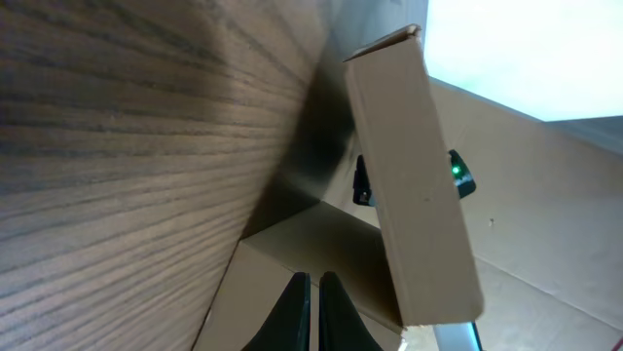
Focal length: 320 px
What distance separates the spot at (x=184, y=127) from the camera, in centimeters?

~9.8 centimeters

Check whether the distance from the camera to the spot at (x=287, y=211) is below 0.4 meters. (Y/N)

Y

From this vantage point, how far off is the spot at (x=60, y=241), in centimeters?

~7.5 centimeters

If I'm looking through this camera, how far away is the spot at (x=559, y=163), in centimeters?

~85.8 centimeters

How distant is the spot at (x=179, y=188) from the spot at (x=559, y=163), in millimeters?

~1039 millimeters

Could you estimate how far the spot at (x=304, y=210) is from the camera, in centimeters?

~30.2 centimeters

